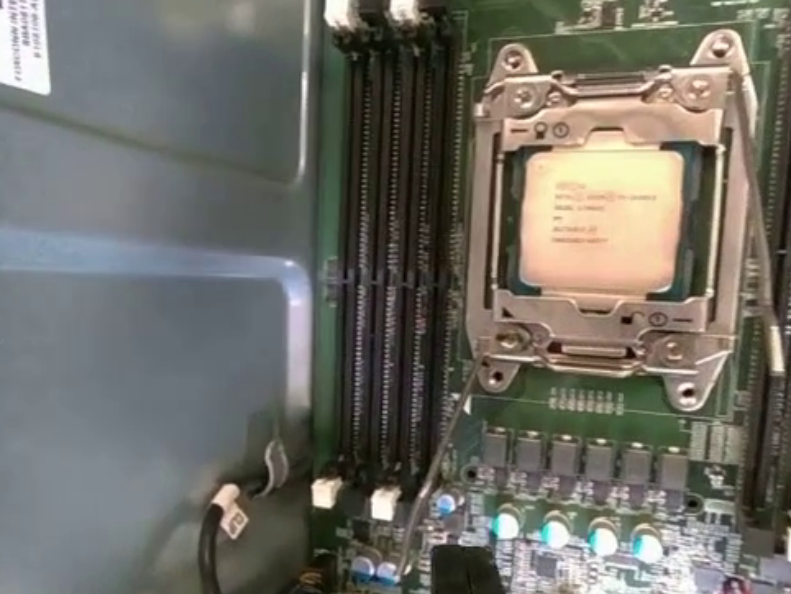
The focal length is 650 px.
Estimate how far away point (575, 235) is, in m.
0.181
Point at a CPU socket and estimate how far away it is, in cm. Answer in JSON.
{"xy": [608, 222], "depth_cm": 17.8}
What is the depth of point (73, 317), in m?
0.132
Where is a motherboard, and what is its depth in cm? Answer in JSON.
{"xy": [627, 310], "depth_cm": 17.9}
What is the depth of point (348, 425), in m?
0.214
